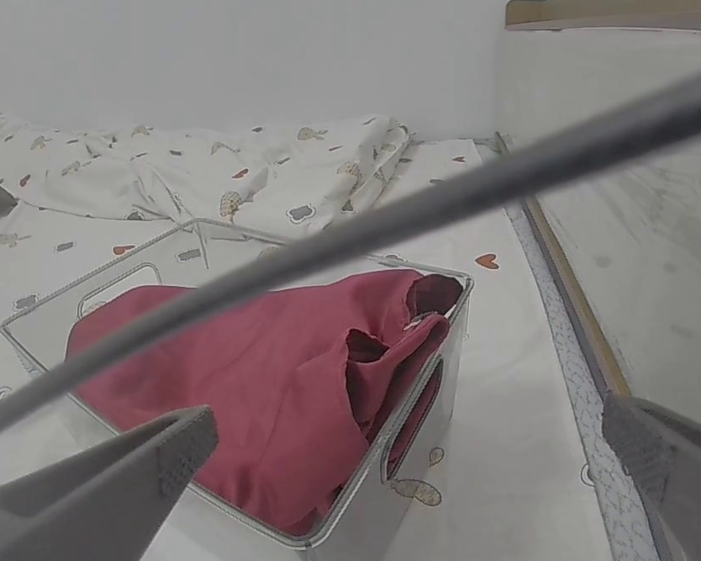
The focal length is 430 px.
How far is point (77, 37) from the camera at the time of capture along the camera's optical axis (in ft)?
4.007

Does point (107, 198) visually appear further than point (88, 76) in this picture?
No

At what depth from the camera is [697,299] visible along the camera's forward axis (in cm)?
23.5

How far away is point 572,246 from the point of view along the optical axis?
19.44 inches

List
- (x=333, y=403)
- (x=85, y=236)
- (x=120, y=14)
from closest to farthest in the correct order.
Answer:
1. (x=333, y=403)
2. (x=85, y=236)
3. (x=120, y=14)

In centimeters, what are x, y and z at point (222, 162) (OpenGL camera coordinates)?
(-30.8, 26.8, -99.6)

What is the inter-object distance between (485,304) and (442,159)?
2.108 feet

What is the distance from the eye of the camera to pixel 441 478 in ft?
1.127

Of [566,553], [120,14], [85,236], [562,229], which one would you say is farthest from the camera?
[120,14]

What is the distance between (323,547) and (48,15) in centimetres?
175.6

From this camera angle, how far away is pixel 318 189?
2.464 ft

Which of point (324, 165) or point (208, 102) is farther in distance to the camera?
point (208, 102)

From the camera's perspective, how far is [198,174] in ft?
2.983

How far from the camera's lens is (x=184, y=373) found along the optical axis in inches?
12.61

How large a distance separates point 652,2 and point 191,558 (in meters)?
0.756

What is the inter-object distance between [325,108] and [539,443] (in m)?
1.125

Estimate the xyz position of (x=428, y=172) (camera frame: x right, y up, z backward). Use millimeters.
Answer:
(179, 248, -983)

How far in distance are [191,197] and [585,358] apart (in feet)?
2.294

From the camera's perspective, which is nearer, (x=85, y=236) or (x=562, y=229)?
(x=562, y=229)

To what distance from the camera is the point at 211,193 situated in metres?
0.781

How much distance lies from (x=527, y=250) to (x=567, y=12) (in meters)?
0.558

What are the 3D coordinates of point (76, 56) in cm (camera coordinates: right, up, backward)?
(-97.0, 71.5, -126.1)

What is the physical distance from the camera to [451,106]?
1190mm
